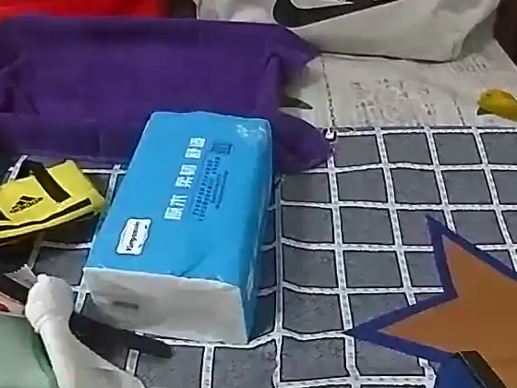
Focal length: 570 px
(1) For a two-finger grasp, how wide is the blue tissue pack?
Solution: 0.092 meters.
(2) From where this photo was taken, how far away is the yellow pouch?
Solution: 0.399 meters.
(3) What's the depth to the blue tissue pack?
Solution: 0.305 meters.
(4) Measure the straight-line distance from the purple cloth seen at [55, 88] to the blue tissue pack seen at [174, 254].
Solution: 0.315 meters.
